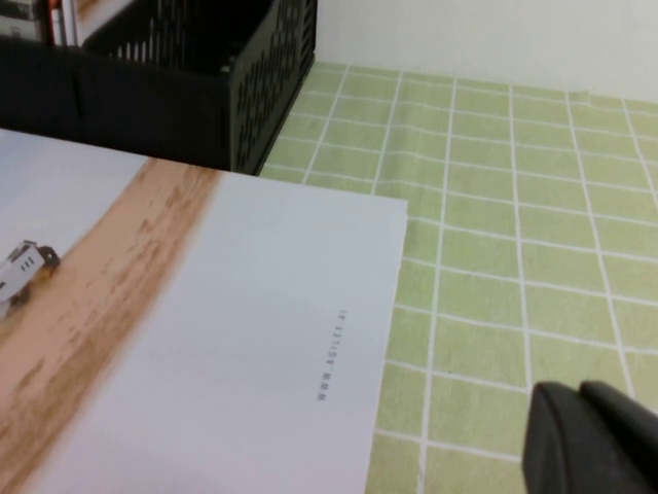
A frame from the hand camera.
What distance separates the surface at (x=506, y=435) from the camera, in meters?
0.291 meters

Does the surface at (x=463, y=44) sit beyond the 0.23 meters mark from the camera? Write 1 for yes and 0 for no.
1

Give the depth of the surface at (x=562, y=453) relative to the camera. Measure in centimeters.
8.9 centimeters

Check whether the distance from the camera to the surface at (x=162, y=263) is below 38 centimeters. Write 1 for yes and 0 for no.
1

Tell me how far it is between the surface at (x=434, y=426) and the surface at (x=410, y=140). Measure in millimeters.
262 millimeters

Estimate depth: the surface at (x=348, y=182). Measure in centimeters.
43.9 centimeters

